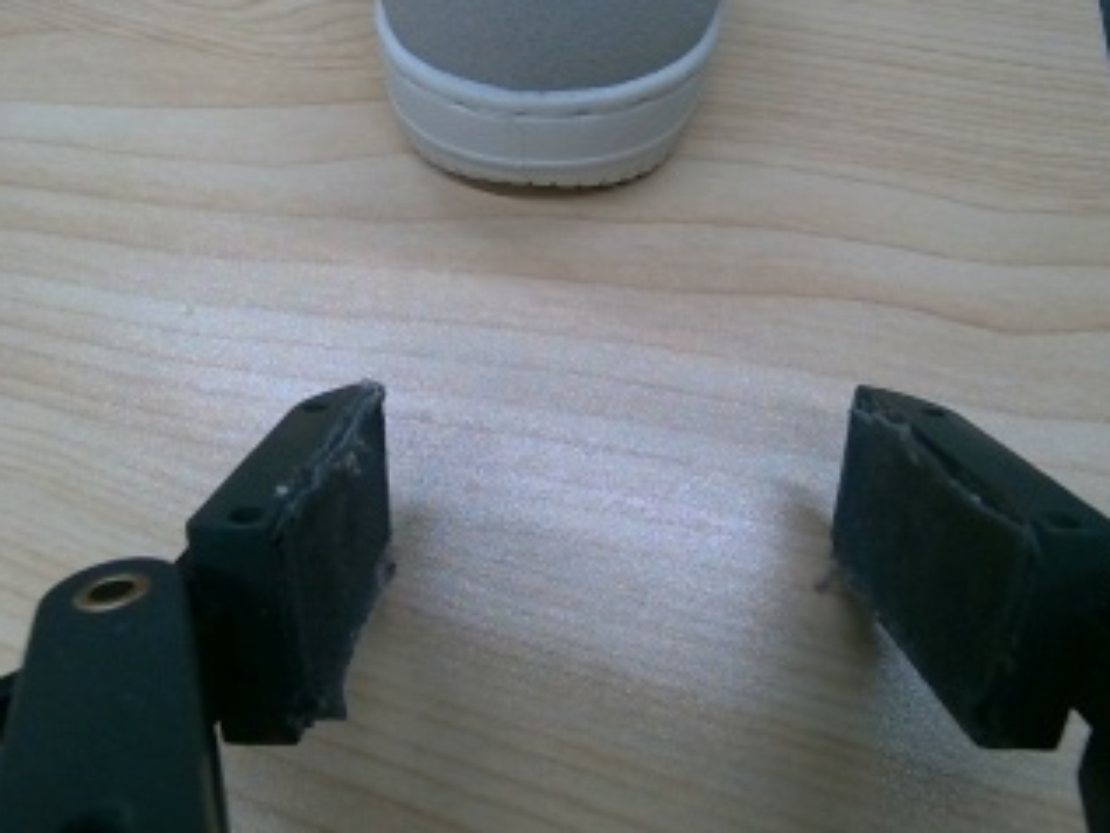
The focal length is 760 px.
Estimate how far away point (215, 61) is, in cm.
15.5
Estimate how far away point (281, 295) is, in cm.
12.7
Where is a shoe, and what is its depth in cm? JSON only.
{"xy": [544, 82], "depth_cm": 11.6}
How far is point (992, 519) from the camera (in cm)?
6.5
